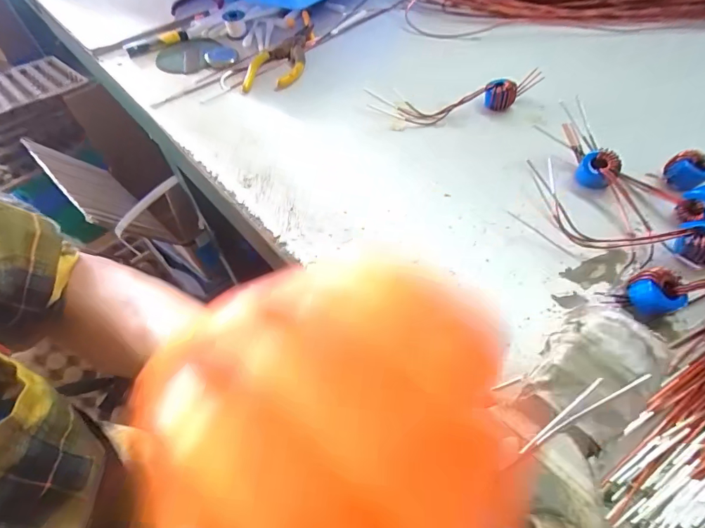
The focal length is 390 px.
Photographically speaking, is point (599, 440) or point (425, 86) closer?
point (599, 440)

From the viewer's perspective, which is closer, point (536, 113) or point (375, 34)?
point (536, 113)

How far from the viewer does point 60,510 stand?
25.5 centimetres

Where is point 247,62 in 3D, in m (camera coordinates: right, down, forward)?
(-0.124, -0.236, 0.462)

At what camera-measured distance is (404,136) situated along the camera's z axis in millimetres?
391

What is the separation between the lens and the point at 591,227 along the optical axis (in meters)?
0.309

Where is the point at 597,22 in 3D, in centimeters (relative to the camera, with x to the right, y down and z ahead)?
(31.1, -30.7, 49.9)

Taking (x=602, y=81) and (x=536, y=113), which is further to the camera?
(x=602, y=81)

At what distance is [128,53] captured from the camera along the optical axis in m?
0.494

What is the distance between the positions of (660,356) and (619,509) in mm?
95

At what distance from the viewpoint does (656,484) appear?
20.1 centimetres

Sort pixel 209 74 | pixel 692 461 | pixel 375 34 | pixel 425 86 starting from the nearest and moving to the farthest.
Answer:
pixel 692 461 < pixel 209 74 < pixel 375 34 < pixel 425 86

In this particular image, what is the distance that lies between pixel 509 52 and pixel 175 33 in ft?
1.429

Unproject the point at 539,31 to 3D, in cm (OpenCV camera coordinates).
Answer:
(23.7, -29.6, 50.0)

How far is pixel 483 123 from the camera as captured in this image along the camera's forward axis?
0.390m

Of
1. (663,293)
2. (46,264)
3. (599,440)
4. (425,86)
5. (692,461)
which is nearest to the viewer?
(599,440)

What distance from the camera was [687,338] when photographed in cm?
24.9

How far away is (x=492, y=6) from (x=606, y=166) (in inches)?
12.72

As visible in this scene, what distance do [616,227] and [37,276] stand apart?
1.402 ft

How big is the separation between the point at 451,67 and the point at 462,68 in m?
0.015

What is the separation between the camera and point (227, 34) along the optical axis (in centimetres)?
51.7

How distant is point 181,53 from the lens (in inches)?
19.49

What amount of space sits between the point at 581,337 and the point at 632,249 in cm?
16.5
